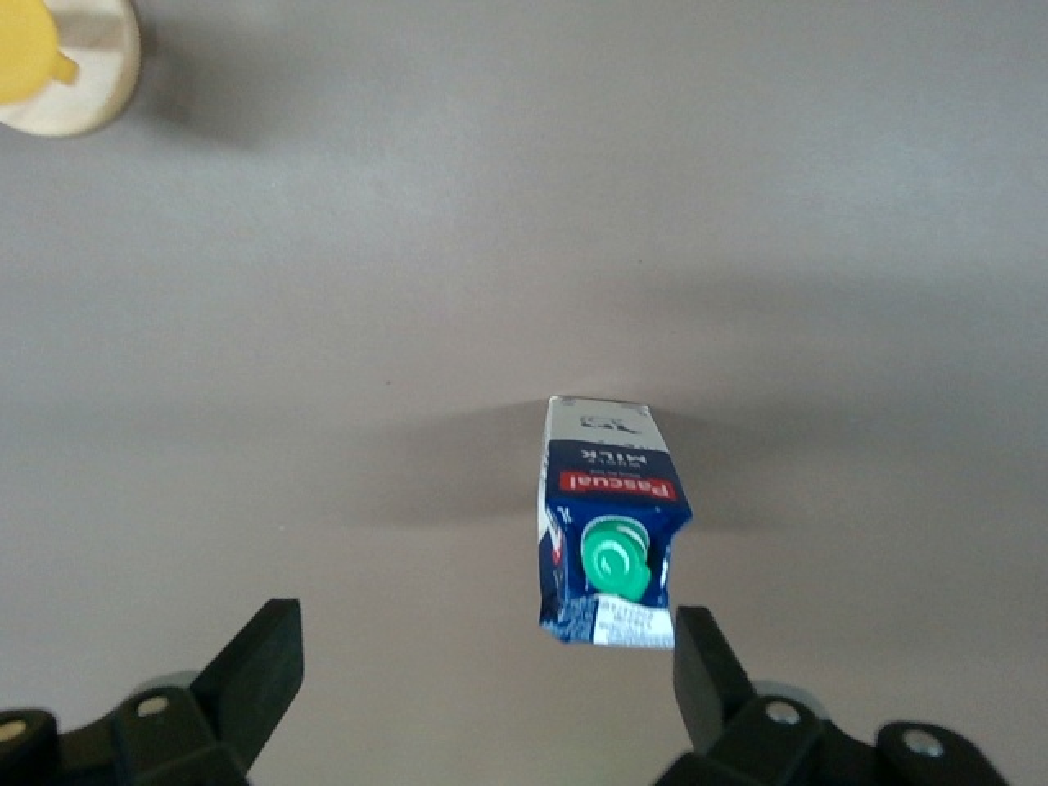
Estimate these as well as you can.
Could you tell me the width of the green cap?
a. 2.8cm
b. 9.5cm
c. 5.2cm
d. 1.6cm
a
